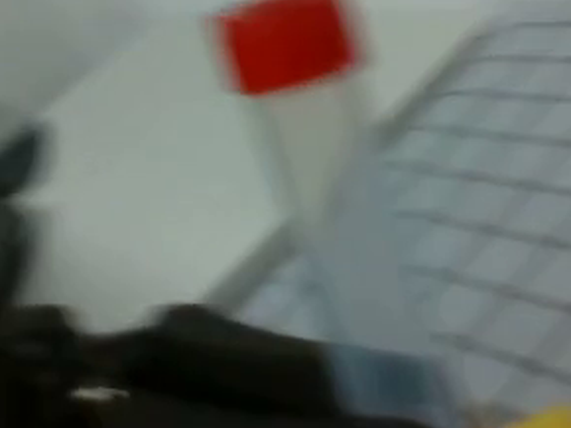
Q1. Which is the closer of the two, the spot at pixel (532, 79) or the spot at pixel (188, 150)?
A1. The spot at pixel (532, 79)

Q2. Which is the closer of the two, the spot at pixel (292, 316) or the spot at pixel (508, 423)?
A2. The spot at pixel (508, 423)

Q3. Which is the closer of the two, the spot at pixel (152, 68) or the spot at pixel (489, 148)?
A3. The spot at pixel (489, 148)

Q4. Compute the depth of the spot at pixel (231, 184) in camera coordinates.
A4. 86.0 centimetres

